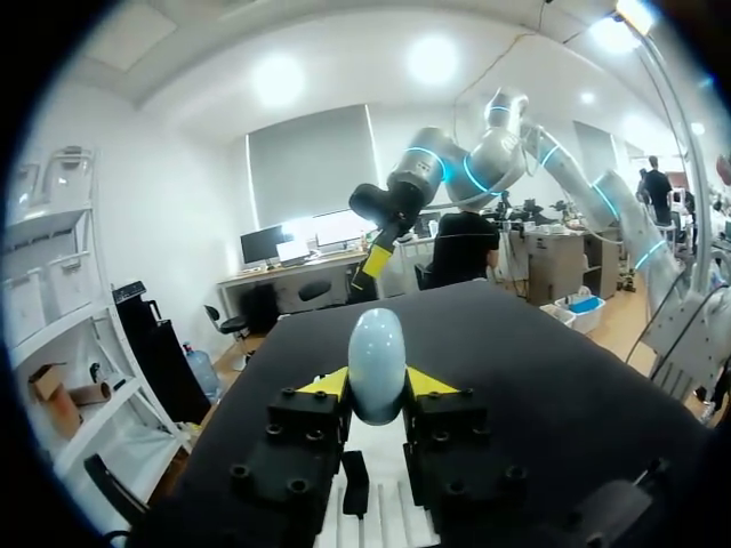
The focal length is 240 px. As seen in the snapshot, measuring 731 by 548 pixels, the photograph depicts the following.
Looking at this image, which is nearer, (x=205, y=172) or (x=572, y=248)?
(x=572, y=248)

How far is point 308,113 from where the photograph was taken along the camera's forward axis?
230.0 centimetres

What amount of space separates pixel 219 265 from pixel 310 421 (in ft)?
8.958

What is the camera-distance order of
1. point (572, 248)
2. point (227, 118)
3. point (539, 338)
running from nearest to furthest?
point (539, 338) < point (572, 248) < point (227, 118)

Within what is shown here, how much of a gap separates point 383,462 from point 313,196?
2.751 meters

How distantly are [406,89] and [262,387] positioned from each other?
2945 mm

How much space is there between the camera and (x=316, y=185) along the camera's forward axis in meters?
2.562

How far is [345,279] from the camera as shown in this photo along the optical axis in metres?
2.457

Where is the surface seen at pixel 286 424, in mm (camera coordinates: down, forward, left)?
(48, 66, 30)

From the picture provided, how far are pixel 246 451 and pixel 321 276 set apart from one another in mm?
2308

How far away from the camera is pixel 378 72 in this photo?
1692 millimetres

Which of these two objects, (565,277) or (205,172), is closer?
(565,277)

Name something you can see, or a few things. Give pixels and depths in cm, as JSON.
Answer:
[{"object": "pale blue earbud case", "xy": [377, 363], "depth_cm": 9.2}]

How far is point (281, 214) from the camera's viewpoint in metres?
2.623

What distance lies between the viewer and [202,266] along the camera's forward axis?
1.930 m

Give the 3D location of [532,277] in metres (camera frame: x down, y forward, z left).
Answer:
(-0.012, 1.739, -1.332)

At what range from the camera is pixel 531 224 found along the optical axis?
1711mm

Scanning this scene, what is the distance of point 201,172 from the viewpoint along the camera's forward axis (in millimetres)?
1900
